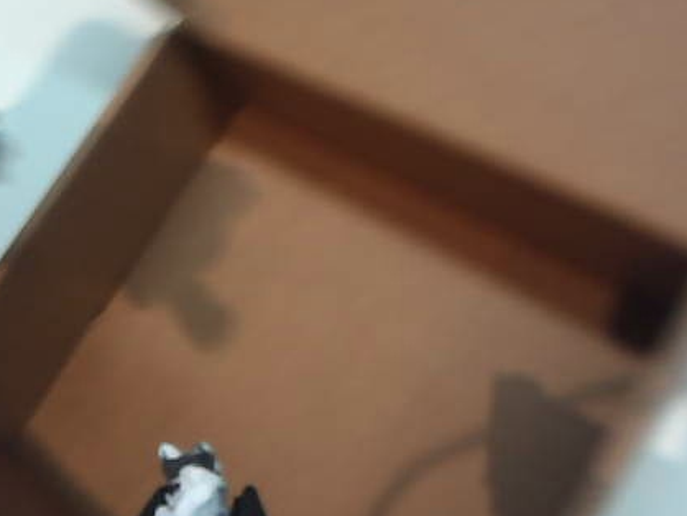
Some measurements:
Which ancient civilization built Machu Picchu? Machu Picchu was built by the Inca.
Quick check: how far is the box located at x=436, y=332 from the point at x=502, y=268, in mm? Answer in a sentence. I'd say 32 mm.
So how far away from us is the point at x=400, y=196 in this picture, in mm? Answer in a sentence. The point at x=400, y=196 sits about 287 mm away.
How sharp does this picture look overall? Quite blurry.
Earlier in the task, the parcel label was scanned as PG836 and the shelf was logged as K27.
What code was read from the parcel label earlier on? The parcel label was scanned as PG836.
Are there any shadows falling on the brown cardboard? Yes, there are.
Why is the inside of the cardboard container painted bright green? It isn't green; the inside is plain brown.
